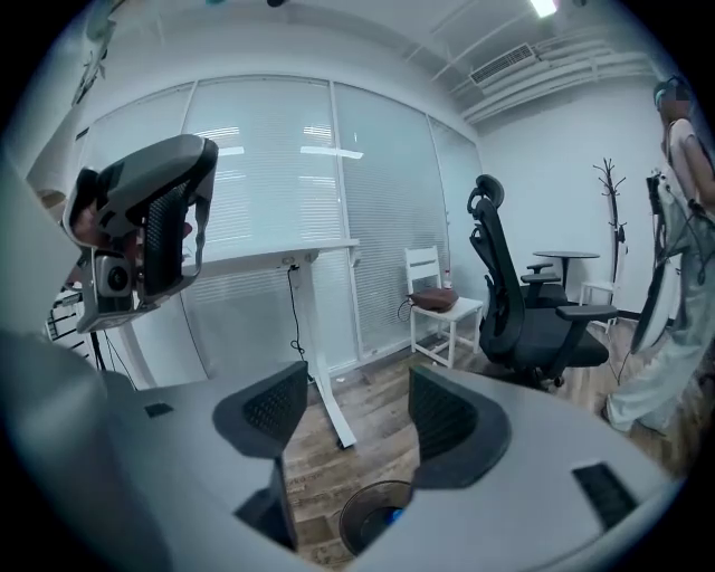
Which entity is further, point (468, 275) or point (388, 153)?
point (468, 275)

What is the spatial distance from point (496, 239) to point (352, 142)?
1206 mm

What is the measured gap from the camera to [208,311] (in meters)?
0.804

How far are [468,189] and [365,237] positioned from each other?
1.693 m

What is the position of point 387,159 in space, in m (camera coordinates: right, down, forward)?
(0.231, -0.972, 1.246)

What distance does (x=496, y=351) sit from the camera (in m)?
0.552

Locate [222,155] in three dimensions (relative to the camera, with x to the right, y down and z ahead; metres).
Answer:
(-0.860, -0.750, 0.749)

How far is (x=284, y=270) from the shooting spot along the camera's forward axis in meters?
1.013

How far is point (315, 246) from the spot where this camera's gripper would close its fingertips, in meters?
0.393

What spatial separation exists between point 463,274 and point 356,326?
1435mm

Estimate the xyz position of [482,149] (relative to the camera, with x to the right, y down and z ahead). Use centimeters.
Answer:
(197.1, -202.7, 197.1)

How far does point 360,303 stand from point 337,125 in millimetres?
1380

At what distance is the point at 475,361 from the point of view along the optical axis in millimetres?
1078

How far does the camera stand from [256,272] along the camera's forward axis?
3.076ft

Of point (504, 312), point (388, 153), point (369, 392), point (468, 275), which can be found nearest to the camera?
point (504, 312)

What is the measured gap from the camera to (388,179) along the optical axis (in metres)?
1.261

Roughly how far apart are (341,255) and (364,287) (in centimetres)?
29.5

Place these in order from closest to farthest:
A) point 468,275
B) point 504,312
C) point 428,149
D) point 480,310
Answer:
point 504,312
point 480,310
point 428,149
point 468,275

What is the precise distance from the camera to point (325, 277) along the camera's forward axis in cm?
112.2

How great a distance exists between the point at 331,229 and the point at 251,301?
0.686m

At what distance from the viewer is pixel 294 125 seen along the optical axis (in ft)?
3.008

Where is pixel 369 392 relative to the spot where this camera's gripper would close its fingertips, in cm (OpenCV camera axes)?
(6.9, 70.4, 84.7)

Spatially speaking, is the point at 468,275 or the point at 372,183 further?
the point at 468,275

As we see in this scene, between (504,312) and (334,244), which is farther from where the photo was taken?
(504,312)

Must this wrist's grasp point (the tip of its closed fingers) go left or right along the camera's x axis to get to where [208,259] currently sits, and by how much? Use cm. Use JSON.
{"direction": "left", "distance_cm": 36.7}

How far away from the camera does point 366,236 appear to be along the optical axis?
1.213 meters

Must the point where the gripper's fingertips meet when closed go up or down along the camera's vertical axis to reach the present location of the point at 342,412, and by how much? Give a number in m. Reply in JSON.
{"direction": "down", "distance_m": 0.729}
